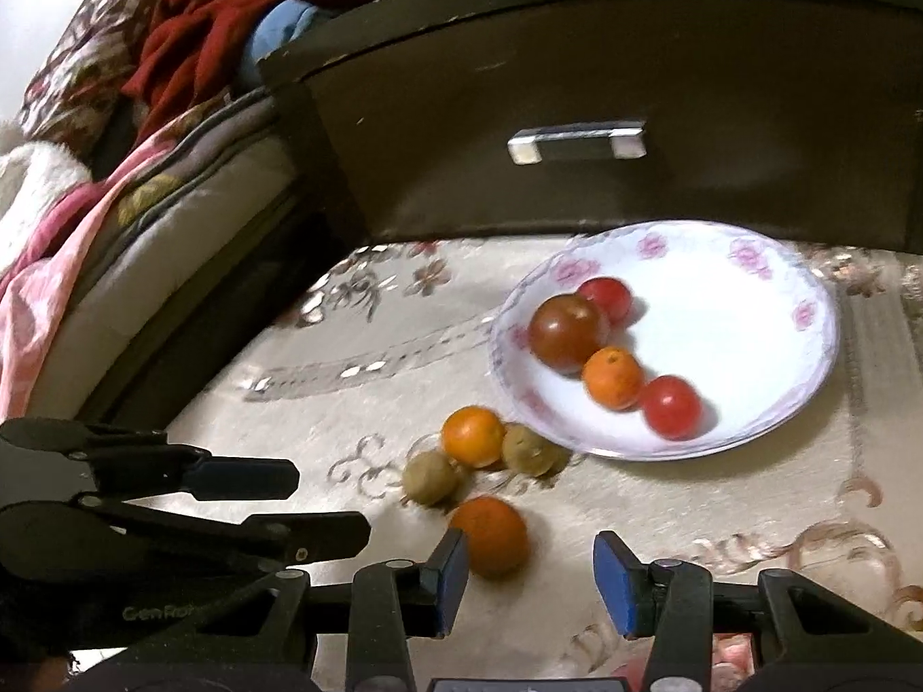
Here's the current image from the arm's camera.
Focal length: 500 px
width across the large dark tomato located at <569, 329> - 3.7 centimeters
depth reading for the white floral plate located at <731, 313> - 26.4 centimeters
